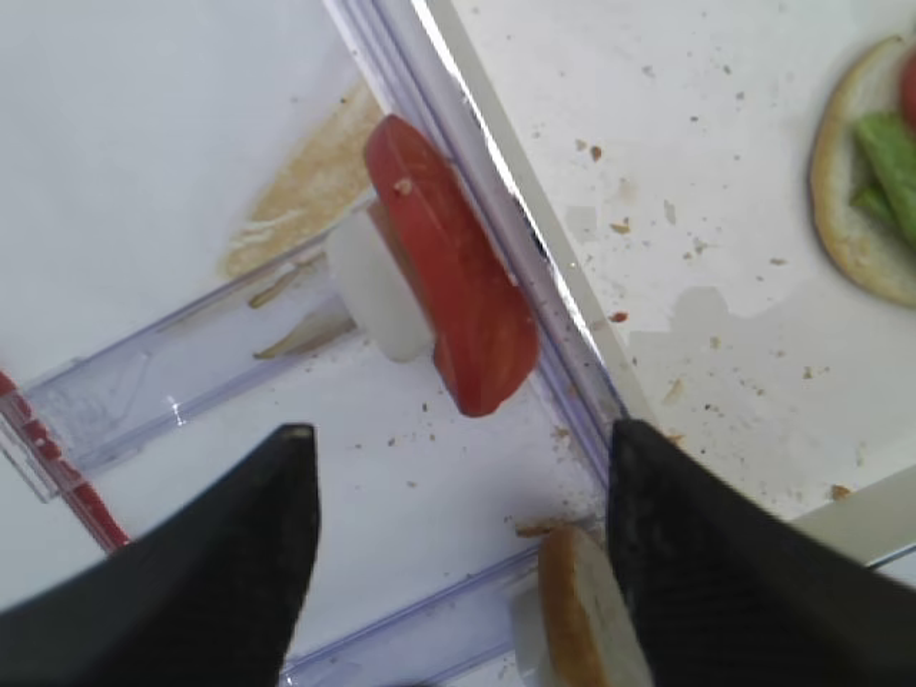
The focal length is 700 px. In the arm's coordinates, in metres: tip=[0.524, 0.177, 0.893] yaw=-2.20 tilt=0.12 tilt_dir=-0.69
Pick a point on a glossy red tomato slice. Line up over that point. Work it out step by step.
Glossy red tomato slice: at (481, 318)
Spot straight below the gripper: (459, 355)
Error right in the image ≈ 0.006 m
Error up in the image ≈ 0.011 m
Image right, in the arm's axes = (cos(yaw), sin(yaw)) = (cos(-2.20), sin(-2.20)) = (-0.589, -0.808)
Image up, in the arm's axes = (-sin(yaw), cos(yaw)) = (0.808, -0.589)
Move = error right × image right + error up × image up = 0.006 × (-0.589, -0.808) + 0.011 × (0.808, -0.589) = (0.005, -0.011) m
New position = tip + move = (0.524, 0.177) + (0.005, -0.011) = (0.529, 0.166) m
Length of the move = √(0.005² + (-0.011)²) = 0.012 m
Lined up already (within 0.02 m)? 0.012 < 0.02, so yes
